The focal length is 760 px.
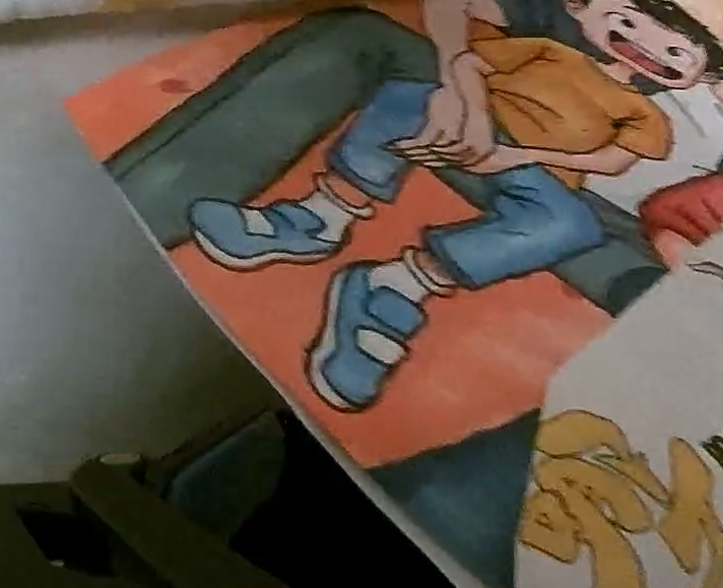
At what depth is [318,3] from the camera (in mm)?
252

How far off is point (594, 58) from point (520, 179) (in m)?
0.084

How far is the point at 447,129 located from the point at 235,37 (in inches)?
2.99

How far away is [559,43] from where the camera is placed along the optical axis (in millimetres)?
274

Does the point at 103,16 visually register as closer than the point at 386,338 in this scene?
No

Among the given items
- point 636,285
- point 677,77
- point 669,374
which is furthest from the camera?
point 677,77

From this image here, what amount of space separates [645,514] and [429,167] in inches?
4.66

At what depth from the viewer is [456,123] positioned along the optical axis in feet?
0.770

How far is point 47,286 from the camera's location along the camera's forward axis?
0.263m

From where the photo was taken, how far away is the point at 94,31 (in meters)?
0.206

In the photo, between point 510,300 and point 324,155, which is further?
point 324,155

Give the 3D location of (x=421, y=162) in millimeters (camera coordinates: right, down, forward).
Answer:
(18, -39, 222)

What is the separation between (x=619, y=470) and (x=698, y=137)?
0.495 feet

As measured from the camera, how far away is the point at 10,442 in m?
0.306

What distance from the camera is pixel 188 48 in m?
0.226

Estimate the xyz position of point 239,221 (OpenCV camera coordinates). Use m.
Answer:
(-0.033, -0.019, 0.198)

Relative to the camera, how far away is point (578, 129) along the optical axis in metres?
0.243

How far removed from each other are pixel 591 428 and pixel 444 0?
177mm

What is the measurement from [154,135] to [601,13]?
199mm

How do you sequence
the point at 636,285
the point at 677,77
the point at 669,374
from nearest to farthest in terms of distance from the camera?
1. the point at 669,374
2. the point at 636,285
3. the point at 677,77

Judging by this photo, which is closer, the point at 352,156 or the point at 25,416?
the point at 352,156

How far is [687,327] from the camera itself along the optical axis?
7.65 inches

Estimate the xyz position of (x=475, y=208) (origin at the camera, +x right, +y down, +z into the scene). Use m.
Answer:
(0.033, -0.025, 0.215)
